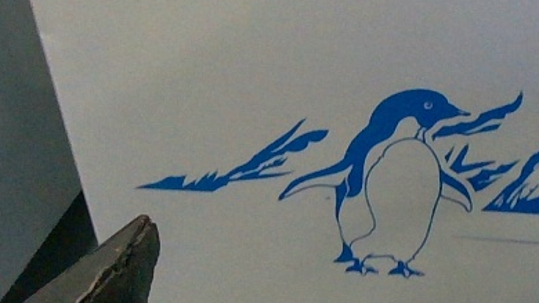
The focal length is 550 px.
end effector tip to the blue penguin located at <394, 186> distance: 16.4 cm
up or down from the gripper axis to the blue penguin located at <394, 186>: down
